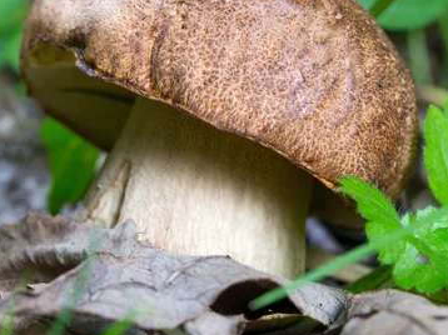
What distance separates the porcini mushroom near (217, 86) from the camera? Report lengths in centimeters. 26.6
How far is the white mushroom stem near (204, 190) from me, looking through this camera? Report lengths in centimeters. 29.6
